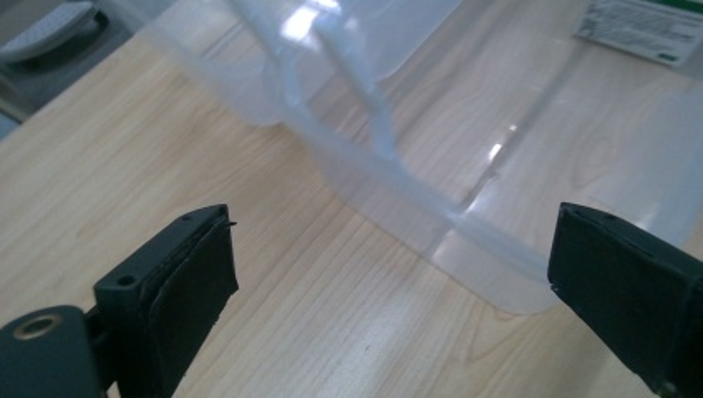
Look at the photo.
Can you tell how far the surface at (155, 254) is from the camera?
6.8 centimeters.
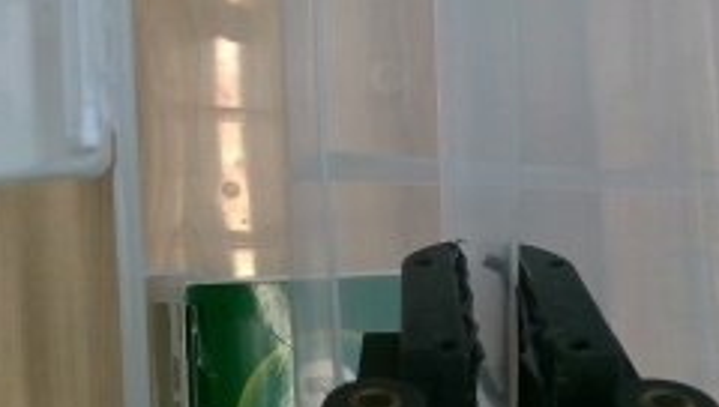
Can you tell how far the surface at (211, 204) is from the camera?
26.2 centimeters.
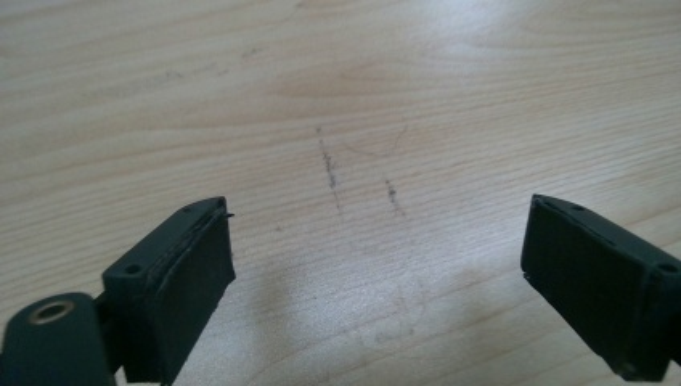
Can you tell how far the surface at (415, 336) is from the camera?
11.4 centimeters.
